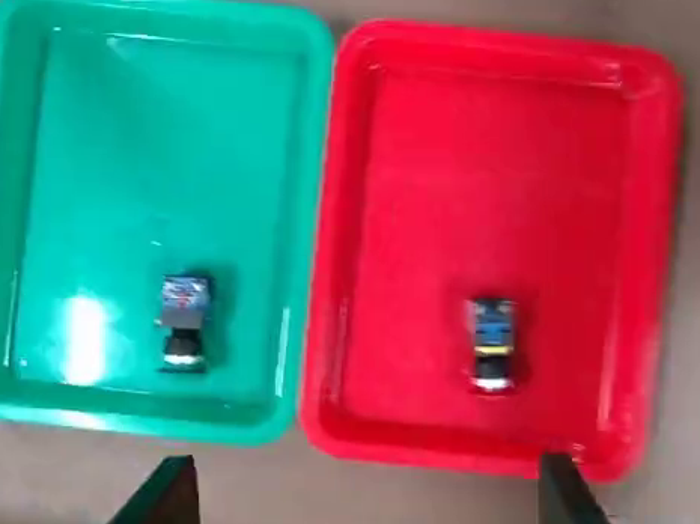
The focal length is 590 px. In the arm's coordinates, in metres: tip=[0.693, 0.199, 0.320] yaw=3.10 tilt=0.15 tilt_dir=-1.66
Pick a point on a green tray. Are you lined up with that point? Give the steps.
Green tray: at (151, 128)
Spot straight below the gripper: (393, 334)
Offset right in the image ≈ -0.193 m
Offset up in the image ≈ 0.165 m
Image right, in the arm's axes = (cos(yaw), sin(yaw)) = (cos(3.10), sin(3.10)) = (-0.999, 0.042)
Image up, in the arm's axes = (-sin(yaw), cos(yaw)) = (-0.042, -0.999)
Move = offset right × image right + offset up × image up = -0.193 × (-0.999, 0.042) + 0.165 × (-0.042, -0.999) = (0.186, -0.173) m
Target = tip + move = (0.693, 0.199) + (0.186, -0.173) = (0.879, 0.026) m
Length of the move = √(0.186² + (-0.173)²) = 0.254 m
Lined up (within 0.02 m)? 0.254 ≥ 0.02, so no
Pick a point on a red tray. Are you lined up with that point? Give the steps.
Red tray: at (502, 163)
Spot straight below the gripper: (393, 334)
Offset right in the image ≈ 0.086 m
Offset up in the image ≈ 0.135 m
Image right, in the arm's axes = (cos(yaw), sin(yaw)) = (cos(3.10), sin(3.10)) = (-0.999, 0.042)
Image up, in the arm's axes = (-sin(yaw), cos(yaw)) = (-0.042, -0.999)
Move = offset right × image right + offset up × image up = 0.086 × (-0.999, 0.042) + 0.135 × (-0.042, -0.999) = (-0.092, -0.131) m
Target = tip + move = (0.693, 0.199) + (-0.092, -0.131) = (0.601, 0.068) m
Length of the move = √((-0.092)² + (-0.131)²) = 0.160 m
Lined up (within 0.02 m)? 0.160 ≥ 0.02, so no
